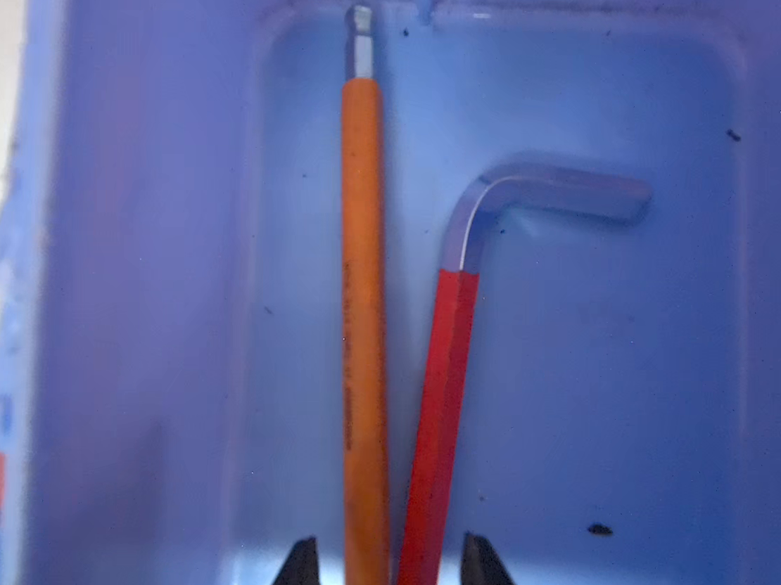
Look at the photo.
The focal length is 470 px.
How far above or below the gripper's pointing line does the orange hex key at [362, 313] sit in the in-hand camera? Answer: 3.0 centimeters up.
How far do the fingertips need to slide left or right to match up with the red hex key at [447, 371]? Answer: 1.8 centimeters to the right.
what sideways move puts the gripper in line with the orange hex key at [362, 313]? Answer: 0.4 centimeters to the left.
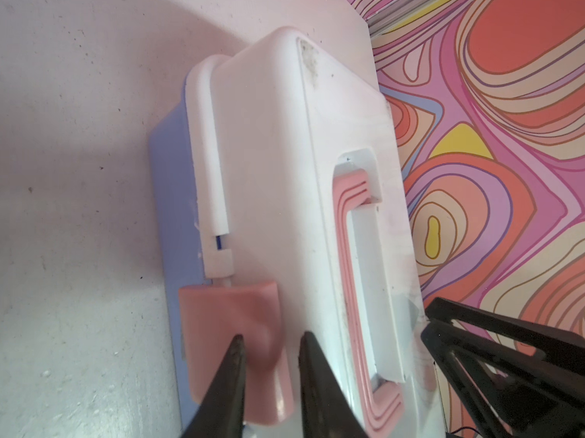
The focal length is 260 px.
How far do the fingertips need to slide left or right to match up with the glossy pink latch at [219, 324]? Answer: 2.0 centimeters to the left.
